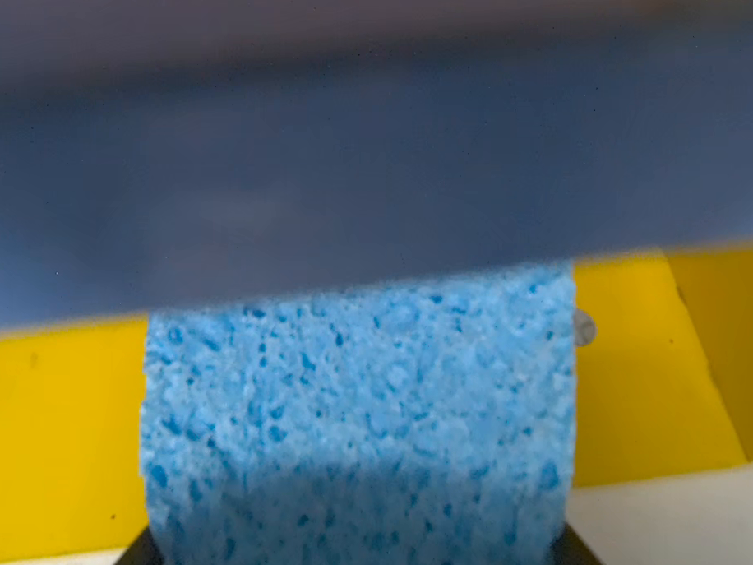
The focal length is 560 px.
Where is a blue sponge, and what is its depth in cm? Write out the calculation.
Position in the image: (356, 427)
Opposite edges: (146, 497), (565, 497)
Span in pixels = 565 − 146 = 419 px
Actual span ≈ 6.5 cm
Depth = focal length × actual span ÷ span in pixels = 560 × 6.5 ÷ 419 = 8.7 cm
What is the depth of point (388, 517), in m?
0.084
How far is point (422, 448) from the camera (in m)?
0.087
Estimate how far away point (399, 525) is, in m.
0.084
